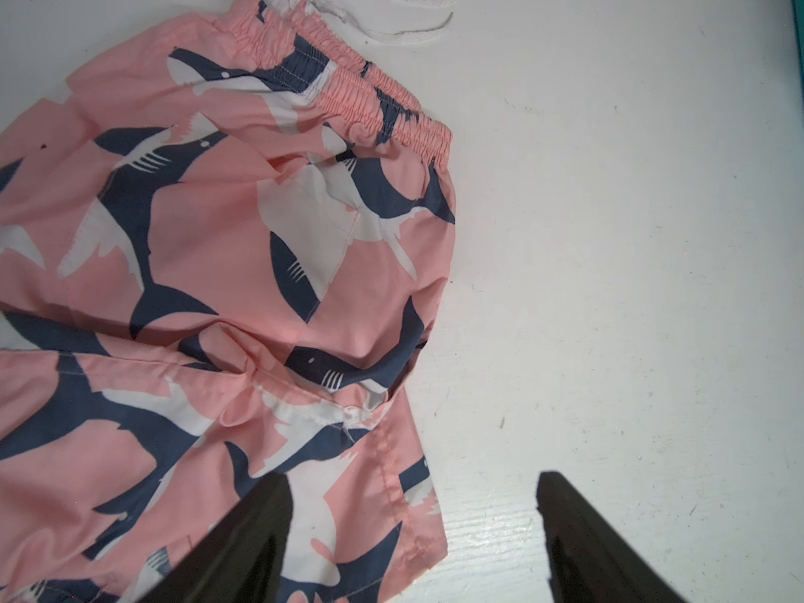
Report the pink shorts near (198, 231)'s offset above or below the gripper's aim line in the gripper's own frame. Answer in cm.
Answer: Move 4 cm up.
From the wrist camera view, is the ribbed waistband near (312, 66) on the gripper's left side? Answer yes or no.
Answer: Yes
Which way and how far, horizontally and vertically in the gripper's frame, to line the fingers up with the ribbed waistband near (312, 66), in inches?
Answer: Move 2 in left and 4 in up.
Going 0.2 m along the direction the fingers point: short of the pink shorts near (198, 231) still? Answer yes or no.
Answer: No
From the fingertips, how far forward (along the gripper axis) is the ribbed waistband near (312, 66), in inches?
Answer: I'd say 6 in.
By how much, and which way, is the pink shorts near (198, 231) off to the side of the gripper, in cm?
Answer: My estimate is 11 cm left.
